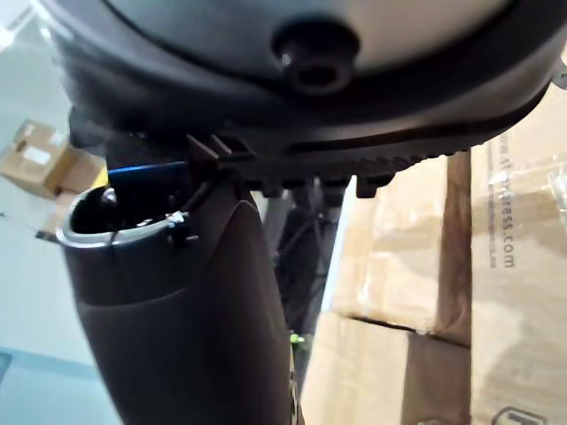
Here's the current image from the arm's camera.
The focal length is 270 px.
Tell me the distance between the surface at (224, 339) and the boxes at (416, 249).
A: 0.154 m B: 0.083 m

A

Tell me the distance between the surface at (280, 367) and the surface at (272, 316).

0.016 m

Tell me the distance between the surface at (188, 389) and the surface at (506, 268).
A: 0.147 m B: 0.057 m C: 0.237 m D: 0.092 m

A

